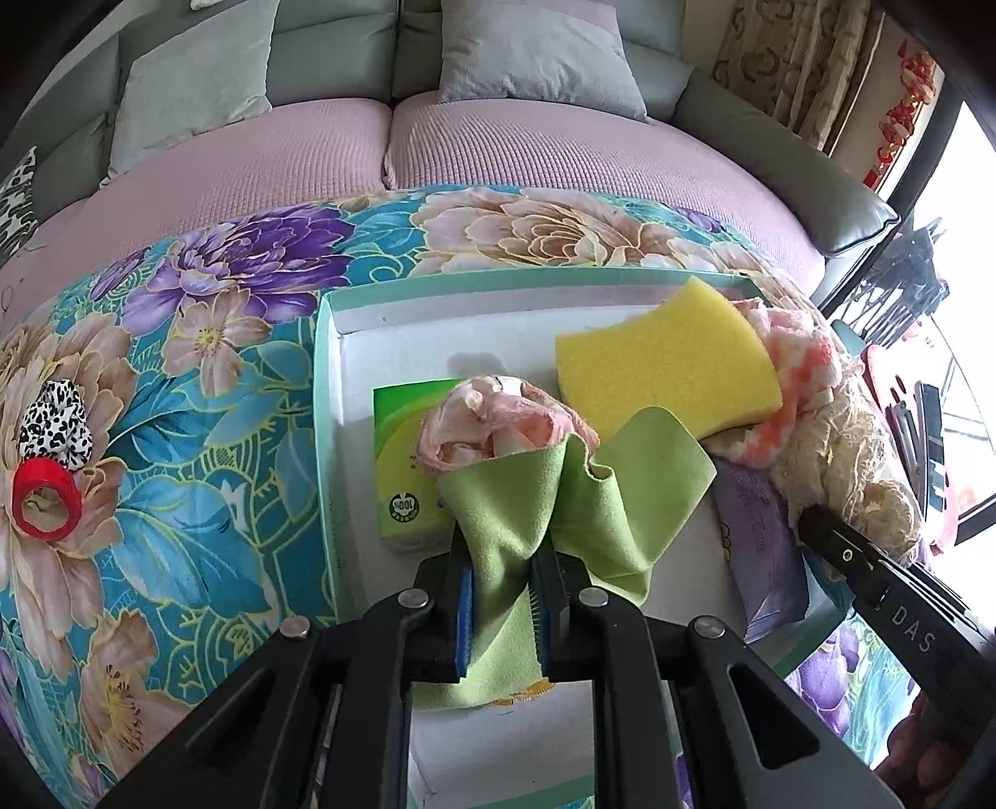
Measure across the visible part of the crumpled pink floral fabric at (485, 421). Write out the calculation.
True size ≈ 5.1 cm
Edge pixels: (419, 433), (569, 408)
Size in the image = √((569 − 419)² + (433 − 408)²) = 152 px
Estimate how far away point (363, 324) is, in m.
0.18
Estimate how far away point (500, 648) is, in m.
0.10
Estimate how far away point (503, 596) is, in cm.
9.5
